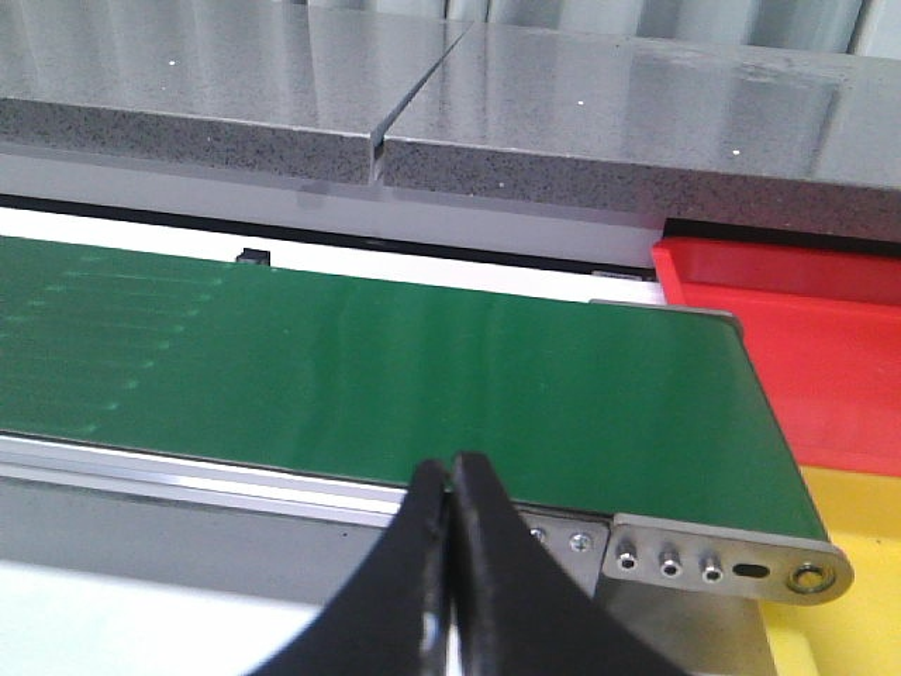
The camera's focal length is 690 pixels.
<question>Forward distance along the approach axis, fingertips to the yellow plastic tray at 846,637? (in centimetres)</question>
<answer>12.3 centimetres</answer>
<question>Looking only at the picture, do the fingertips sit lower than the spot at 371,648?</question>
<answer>No</answer>
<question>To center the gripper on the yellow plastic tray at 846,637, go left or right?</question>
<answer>Right</answer>
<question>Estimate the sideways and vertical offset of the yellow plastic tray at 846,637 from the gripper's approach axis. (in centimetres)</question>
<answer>15.8 centimetres right, then 14.8 centimetres down</answer>
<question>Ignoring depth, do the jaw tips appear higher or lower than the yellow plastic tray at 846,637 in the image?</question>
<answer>Higher</answer>
